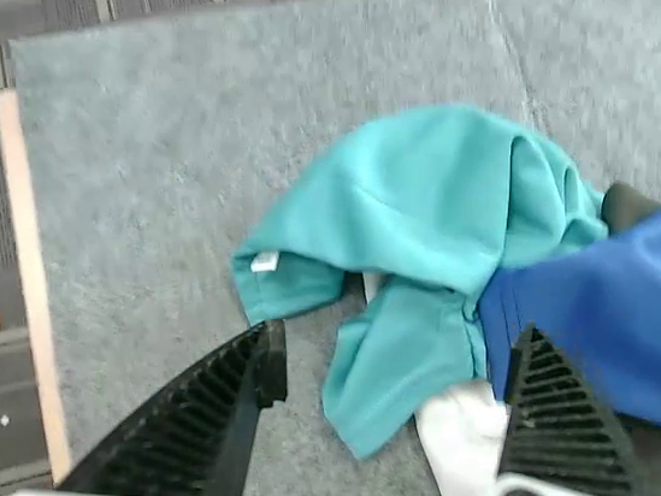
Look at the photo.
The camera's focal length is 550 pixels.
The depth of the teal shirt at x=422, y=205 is 27.2 cm.
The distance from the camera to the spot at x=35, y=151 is 31.3 cm.
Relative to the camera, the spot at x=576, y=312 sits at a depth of 26.2 cm.
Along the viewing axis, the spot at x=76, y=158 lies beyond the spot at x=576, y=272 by 5.4 cm.
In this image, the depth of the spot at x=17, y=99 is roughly 31.8 cm.
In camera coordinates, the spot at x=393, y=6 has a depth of 34.9 cm.
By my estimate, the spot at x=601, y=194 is 32.0 cm from the camera.
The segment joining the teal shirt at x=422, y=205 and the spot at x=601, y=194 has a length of 12.0 cm.
